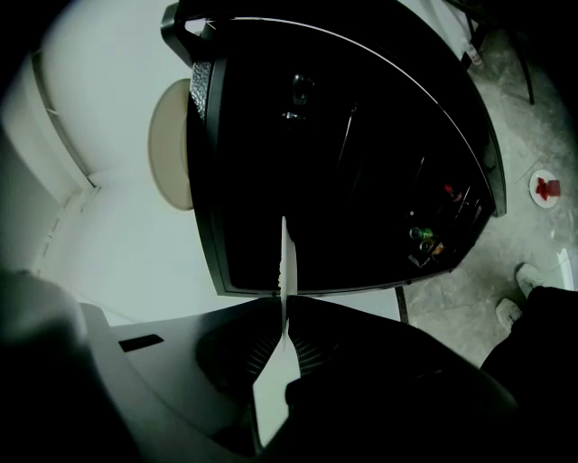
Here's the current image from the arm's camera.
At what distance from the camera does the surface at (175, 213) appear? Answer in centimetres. 69.2
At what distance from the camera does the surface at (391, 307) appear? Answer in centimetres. 69.4
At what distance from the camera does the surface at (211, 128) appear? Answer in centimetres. 9.3
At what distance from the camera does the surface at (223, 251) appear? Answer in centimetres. 17.4
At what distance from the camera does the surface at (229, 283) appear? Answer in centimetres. 21.5
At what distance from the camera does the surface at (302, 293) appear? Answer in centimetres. 25.8
